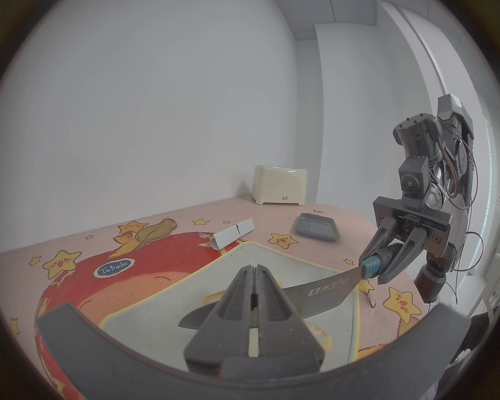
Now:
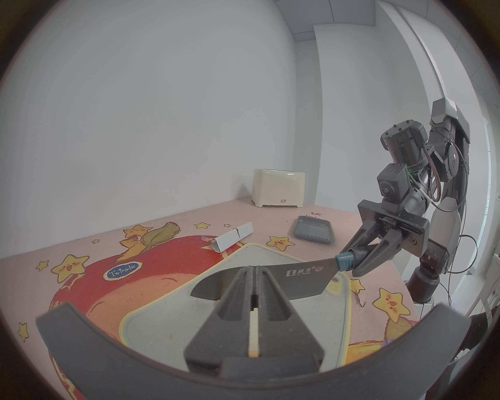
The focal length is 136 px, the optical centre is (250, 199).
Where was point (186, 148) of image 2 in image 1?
[184, 142]
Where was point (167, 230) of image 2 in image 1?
[163, 226]
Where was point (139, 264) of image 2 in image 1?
[132, 261]
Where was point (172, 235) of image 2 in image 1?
[168, 231]
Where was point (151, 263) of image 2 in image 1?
[145, 260]
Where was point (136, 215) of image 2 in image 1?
[131, 211]
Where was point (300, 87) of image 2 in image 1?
[301, 85]
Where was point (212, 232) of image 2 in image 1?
[211, 229]
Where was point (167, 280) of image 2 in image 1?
[160, 279]
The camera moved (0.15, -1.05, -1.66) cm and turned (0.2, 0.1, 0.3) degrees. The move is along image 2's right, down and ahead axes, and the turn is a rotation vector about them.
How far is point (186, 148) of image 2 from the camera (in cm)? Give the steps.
Match in image 1: (184, 142)
Lens distortion: too large to triangulate
Depth by eye ≈ 40.2 cm
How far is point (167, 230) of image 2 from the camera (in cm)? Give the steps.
Match in image 1: (163, 226)
Lens distortion: too large to triangulate
Depth by eye ≈ 29.4 cm
